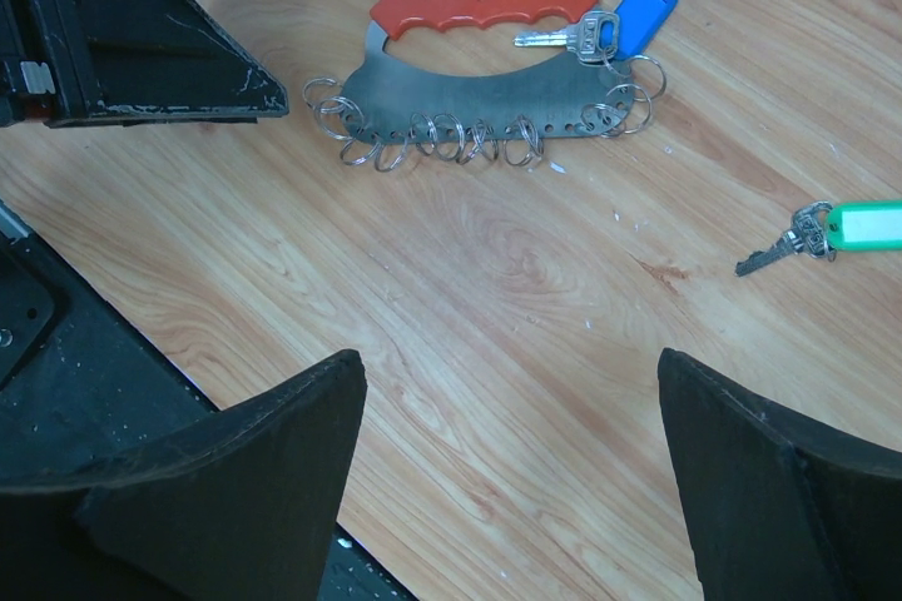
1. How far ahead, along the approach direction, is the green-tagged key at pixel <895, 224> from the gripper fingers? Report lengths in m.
Estimated 0.096m.
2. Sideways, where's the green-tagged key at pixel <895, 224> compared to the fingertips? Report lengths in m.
Something like 0.177m to the right.
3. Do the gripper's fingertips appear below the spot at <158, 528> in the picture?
No.
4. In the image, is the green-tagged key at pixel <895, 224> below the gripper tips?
No.
